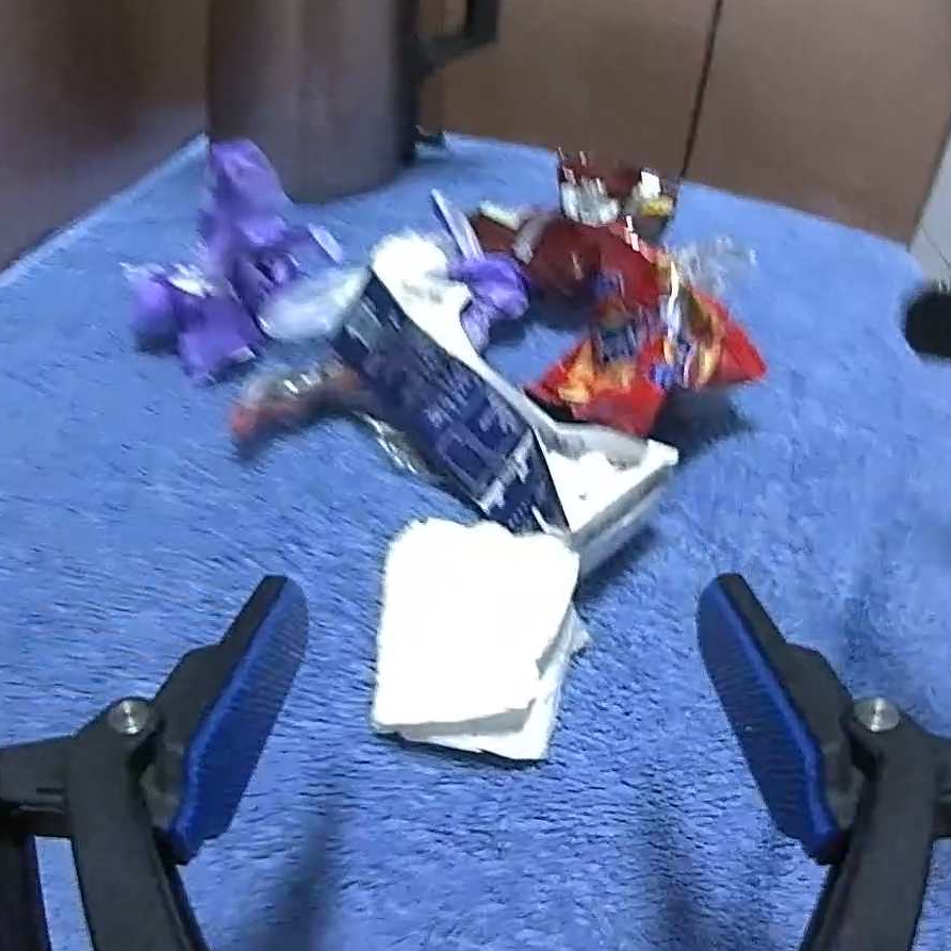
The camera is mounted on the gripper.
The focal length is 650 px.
Sweeping across the image from its left edge, which of the kettle or the white tissue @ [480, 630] would the gripper draw level with first? The kettle.
Which image half, left or right, should the arm drop a lid in so it shares a side with the kettle? Left.
A gripper starting at the camera moves straight at a fixed speed. Which of the kettle or the white tissue takes less time to reach? The white tissue.
